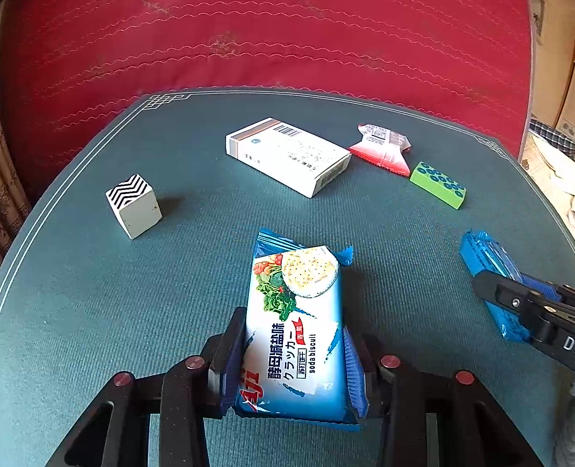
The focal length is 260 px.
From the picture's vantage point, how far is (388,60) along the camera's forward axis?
45.1cm

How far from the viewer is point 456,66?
44.3 centimetres

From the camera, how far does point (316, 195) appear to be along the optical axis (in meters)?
0.210

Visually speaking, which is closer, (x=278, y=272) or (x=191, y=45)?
(x=278, y=272)

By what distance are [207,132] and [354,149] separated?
0.552 feet

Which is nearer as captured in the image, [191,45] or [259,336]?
[259,336]

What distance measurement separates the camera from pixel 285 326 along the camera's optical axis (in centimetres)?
10.2

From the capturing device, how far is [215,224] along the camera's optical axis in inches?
7.09

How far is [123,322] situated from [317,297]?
114mm

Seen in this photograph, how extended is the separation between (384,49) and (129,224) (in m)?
0.597

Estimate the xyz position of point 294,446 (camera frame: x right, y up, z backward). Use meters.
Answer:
(0.003, -0.099, -0.089)

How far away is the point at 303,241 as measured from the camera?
17.6cm

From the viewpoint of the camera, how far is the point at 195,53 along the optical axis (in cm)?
41.7

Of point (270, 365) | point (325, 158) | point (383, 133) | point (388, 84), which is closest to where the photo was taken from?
point (270, 365)

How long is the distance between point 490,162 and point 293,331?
451 millimetres

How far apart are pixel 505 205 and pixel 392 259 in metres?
0.233

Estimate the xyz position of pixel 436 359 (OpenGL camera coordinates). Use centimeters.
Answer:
(8.9, -7.5, -12.1)

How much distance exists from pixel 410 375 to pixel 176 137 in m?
0.309

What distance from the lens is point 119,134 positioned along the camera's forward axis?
0.277 metres

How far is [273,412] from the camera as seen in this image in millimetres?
80

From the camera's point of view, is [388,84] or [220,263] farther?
[388,84]

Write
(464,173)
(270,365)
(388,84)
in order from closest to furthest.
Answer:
(270,365) < (464,173) < (388,84)

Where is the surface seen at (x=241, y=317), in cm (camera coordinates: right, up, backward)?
(-2.0, -3.7, -10.6)
